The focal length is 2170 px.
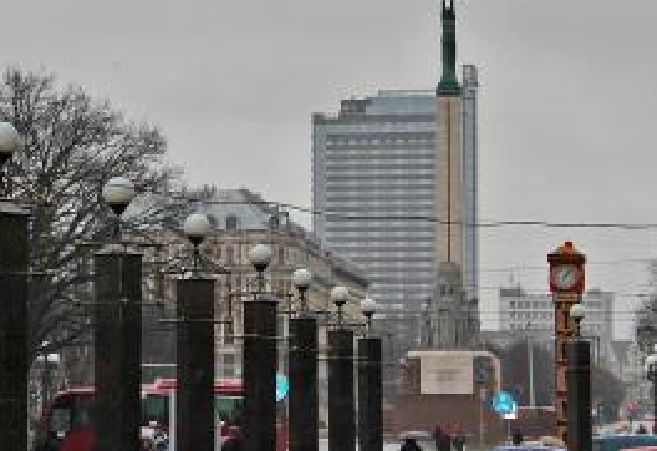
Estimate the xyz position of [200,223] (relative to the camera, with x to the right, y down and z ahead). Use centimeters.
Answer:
(-165, -3, 2800)

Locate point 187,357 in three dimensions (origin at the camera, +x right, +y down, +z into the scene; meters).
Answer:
(-1.83, 1.72, 28.29)

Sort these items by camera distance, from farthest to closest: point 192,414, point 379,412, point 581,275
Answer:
point 581,275, point 379,412, point 192,414

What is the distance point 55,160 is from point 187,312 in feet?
131

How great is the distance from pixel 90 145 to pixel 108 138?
2.06 ft

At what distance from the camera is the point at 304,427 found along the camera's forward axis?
120ft

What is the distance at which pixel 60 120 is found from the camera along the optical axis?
68758 mm

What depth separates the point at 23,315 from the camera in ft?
66.6

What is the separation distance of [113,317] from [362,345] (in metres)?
19.6

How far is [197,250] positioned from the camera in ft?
93.9

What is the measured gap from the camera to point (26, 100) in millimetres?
68910

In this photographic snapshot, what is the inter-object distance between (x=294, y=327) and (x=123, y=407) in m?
11.8

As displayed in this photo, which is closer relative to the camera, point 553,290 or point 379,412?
point 379,412

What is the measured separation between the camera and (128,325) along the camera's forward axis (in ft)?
80.2

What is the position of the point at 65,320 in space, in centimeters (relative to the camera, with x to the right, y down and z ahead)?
(-854, 309, 7046)

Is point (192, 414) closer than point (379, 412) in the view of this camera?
Yes

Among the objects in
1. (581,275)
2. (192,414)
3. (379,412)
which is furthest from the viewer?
(581,275)

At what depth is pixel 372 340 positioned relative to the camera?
140 ft

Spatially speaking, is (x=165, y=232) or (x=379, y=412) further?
(x=165, y=232)

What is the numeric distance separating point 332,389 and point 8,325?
19765 millimetres

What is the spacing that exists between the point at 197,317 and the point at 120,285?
4.03m

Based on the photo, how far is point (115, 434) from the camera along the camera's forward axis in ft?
80.1

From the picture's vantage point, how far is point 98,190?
67.9 metres
